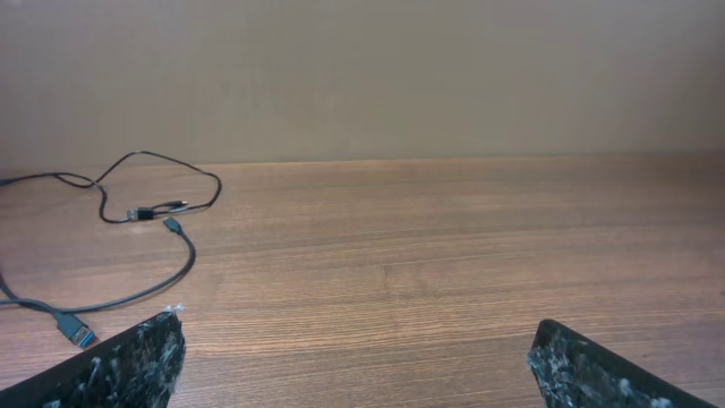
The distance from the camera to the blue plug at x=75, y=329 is 301 mm.
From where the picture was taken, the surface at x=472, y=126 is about 626 mm away.
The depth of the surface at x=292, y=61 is 541 mm.
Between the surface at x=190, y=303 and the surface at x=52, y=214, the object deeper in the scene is the surface at x=52, y=214.
